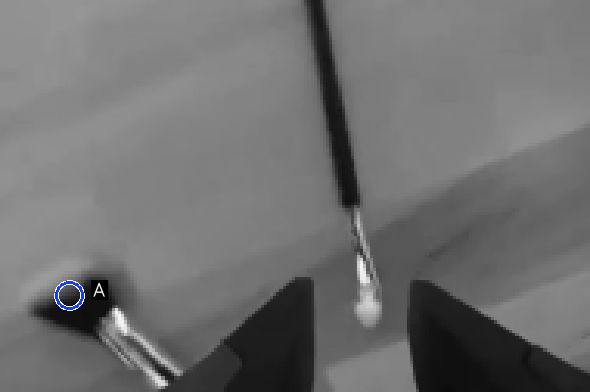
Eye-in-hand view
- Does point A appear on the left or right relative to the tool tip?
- Left
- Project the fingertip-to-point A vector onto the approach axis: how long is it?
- 42mm
